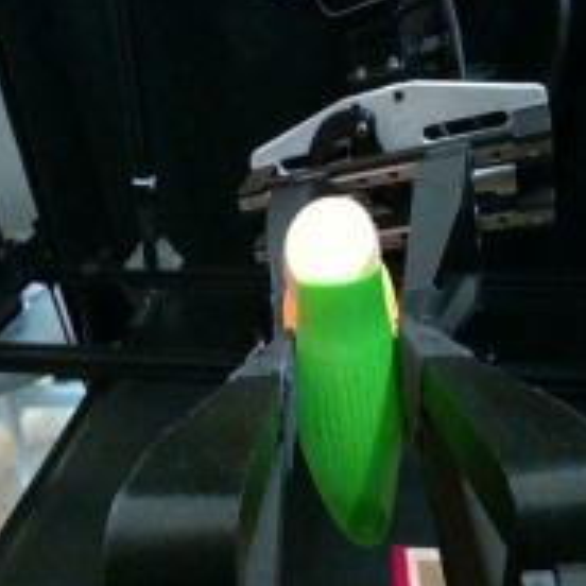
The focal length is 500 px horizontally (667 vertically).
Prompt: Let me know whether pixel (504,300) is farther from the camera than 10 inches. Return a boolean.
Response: True

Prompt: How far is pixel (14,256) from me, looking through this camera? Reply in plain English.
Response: About 26.1 inches.

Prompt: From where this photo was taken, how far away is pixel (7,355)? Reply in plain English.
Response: 22.8 inches or so.

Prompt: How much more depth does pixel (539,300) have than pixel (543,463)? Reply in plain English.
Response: Roughly 22.3 inches farther from the camera.

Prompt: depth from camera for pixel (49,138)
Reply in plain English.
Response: The depth is 27.4 inches.

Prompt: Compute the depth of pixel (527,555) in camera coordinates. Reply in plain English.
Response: The depth is 2.7 inches.

